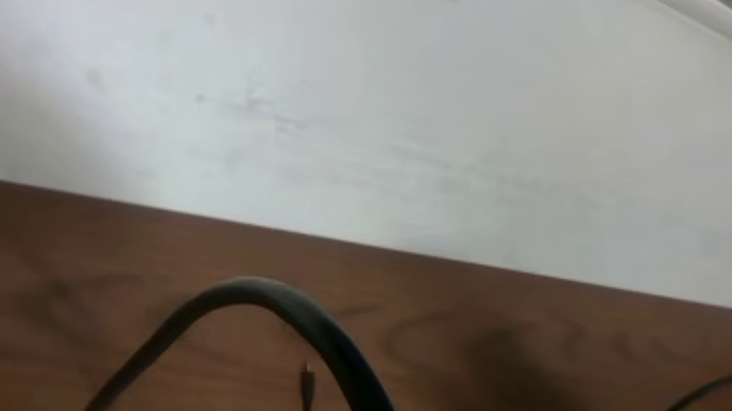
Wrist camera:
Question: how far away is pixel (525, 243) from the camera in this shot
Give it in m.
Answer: I'd estimate 0.705 m.

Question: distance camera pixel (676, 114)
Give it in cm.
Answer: The depth is 55.0 cm.

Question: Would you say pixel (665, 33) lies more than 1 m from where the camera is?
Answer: no

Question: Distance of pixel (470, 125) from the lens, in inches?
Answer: Close to 21.1 in.

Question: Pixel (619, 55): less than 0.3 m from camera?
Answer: no

